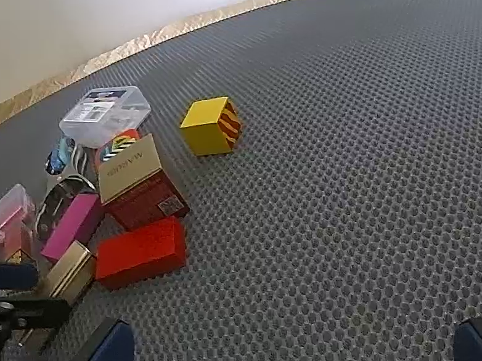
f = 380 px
the yellow cube width, estimated - 0.047 metres
